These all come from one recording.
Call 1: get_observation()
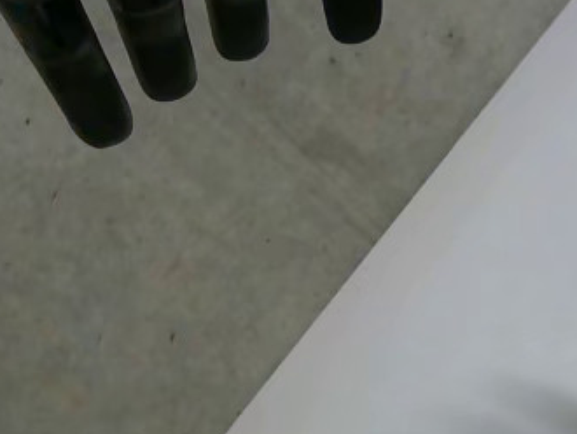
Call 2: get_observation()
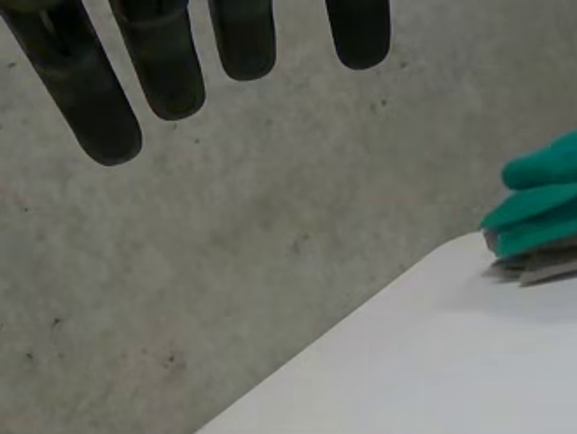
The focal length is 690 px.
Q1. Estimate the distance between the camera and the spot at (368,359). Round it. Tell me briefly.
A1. 0.65 m.

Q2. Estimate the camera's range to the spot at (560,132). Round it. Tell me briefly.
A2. 1.17 m.

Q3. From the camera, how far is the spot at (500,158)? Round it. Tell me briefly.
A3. Its depth is about 1.07 m.

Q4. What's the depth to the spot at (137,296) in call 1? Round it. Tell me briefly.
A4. Looks like 0.66 m.

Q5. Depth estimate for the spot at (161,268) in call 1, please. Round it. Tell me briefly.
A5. 0.66 m from the camera.

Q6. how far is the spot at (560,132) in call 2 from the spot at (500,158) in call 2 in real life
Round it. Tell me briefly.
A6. I get 0.19 m.

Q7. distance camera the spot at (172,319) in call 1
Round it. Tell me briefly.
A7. It's about 0.66 m away.

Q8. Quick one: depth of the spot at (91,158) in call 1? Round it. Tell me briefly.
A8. 0.65 m, roughly.

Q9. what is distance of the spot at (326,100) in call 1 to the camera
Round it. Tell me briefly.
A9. Roughly 0.70 m from the viewpoint.

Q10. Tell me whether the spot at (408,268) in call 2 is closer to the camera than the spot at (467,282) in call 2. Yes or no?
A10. no

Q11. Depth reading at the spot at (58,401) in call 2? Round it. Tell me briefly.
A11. That's 0.64 m.

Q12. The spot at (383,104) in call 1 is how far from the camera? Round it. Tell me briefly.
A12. Roughly 0.72 m.

